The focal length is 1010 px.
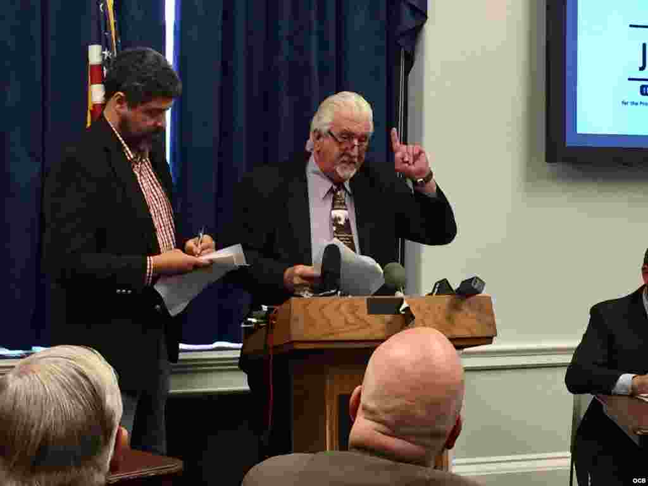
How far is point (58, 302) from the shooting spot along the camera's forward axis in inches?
124

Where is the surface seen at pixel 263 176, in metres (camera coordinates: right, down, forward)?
(-0.21, -0.23, 3.52)

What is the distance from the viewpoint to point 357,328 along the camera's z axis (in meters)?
2.88

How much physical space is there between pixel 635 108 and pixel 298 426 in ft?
8.55

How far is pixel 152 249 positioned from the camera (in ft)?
10.4

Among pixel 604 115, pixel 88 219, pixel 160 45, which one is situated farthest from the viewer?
pixel 604 115

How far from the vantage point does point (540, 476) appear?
4.70 meters

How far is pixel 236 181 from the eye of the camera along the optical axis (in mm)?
4160

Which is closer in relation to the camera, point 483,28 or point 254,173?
point 254,173

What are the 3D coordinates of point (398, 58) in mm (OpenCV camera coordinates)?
(338, -832, 4570)

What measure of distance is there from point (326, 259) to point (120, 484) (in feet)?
3.07

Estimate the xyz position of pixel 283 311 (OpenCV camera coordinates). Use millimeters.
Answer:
(-116, 196, 2912)

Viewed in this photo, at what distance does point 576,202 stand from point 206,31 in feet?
6.32

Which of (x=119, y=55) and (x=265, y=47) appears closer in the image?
(x=119, y=55)

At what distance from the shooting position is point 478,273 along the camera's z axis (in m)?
4.65

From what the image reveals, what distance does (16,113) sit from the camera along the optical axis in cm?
379

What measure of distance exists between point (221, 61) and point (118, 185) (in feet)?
3.96

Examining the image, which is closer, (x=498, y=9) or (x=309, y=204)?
(x=309, y=204)

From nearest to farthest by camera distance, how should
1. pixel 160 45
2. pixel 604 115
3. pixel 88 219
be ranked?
1. pixel 88 219
2. pixel 160 45
3. pixel 604 115

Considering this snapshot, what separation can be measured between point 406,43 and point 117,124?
177 cm

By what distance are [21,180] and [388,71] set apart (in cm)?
169

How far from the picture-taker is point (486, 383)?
4629 millimetres

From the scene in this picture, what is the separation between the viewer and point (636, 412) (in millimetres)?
2920
